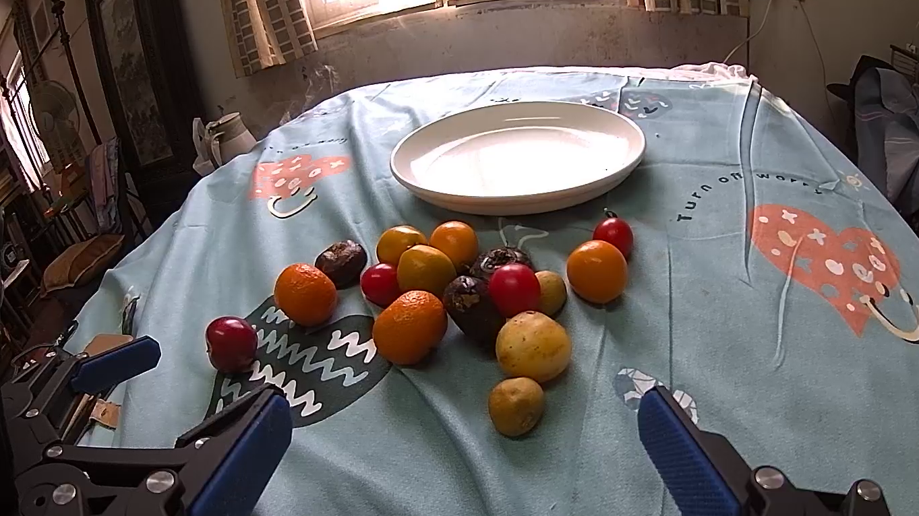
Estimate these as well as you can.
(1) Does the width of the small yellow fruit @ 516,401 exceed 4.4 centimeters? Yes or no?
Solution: no
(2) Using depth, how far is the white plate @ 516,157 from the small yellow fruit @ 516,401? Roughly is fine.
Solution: Roughly 30 centimeters.
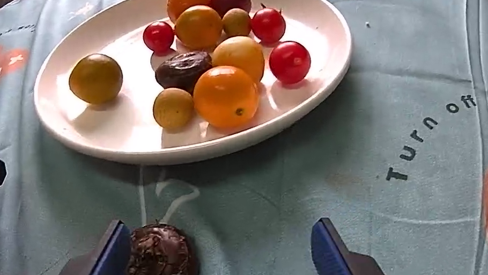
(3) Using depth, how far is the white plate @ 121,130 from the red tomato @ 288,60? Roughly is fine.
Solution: Roughly 12 centimeters.
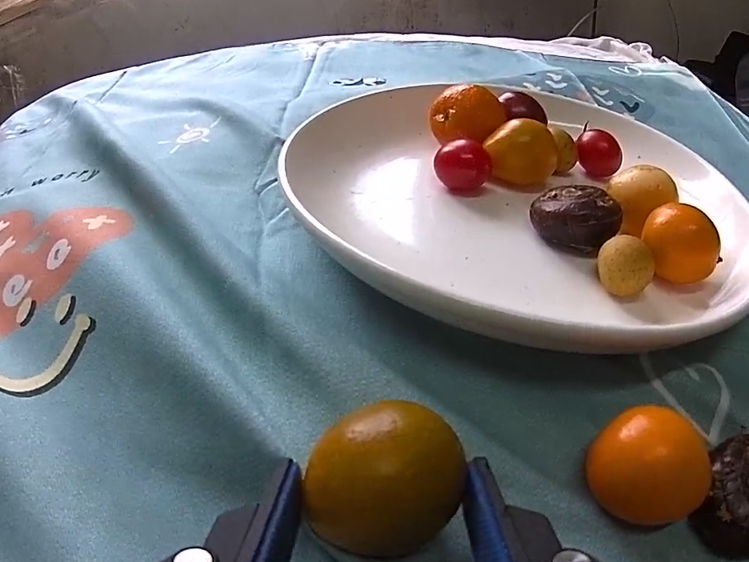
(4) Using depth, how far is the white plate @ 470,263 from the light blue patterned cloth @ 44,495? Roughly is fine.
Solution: Roughly 19 centimeters.
